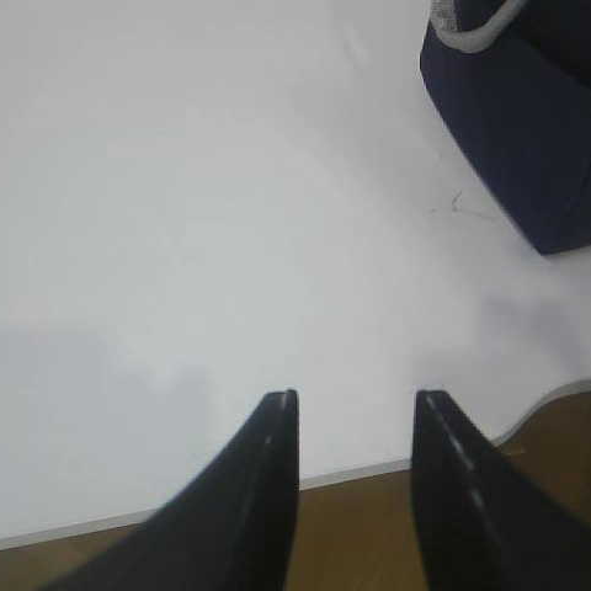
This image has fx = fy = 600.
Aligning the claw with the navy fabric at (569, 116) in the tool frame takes 11.6 cm right and 3.9 cm up.
